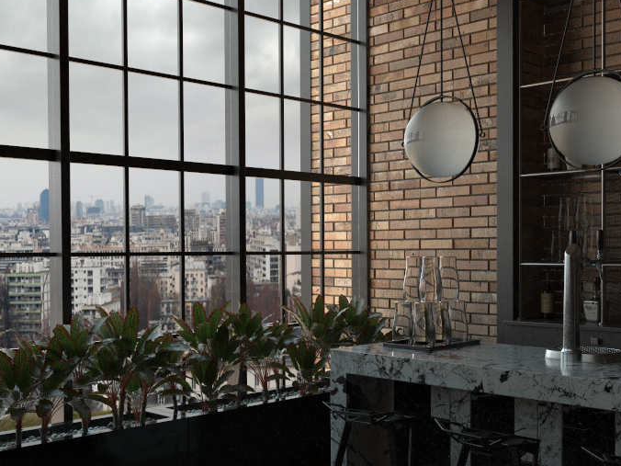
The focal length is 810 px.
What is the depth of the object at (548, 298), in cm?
531.9
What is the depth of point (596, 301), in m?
5.00
